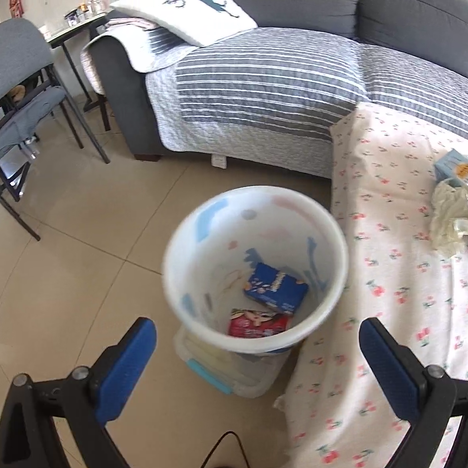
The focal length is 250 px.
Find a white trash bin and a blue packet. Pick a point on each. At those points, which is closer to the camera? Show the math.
White trash bin: pixel (187, 255), depth ≈ 27.7 cm
Blue packet: pixel (275, 287), depth ≈ 38.2 cm
Compare the depths: 27.7 < 38.2
Closer to the camera: white trash bin
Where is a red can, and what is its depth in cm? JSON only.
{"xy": [257, 321], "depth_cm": 33.0}
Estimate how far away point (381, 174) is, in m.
0.275
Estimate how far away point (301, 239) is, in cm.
31.9
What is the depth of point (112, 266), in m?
0.598
